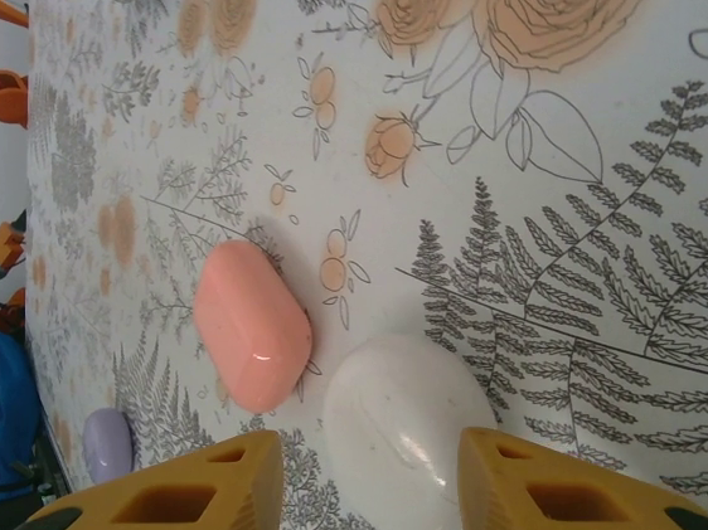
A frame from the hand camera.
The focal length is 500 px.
Question: Next: the spot at pixel (72, 489) or the closed pink case at (252, 326), which is closer to the camera?
Answer: the closed pink case at (252, 326)

Question: How far away from the viewer does the closed white case at (405, 433) sit in inches?
Answer: 4.3 in

Question: Is the separation between the spot at pixel (115, 507) and the camera under 5 in? (yes/no)
Answer: yes

Question: Who is nearer to the camera, the spot at pixel (333, 331) or the spot at pixel (455, 249)?
Answer: the spot at pixel (455, 249)

Question: So how far away from us is the spot at pixel (382, 171) in this picture in inches?
Answer: 5.6 in

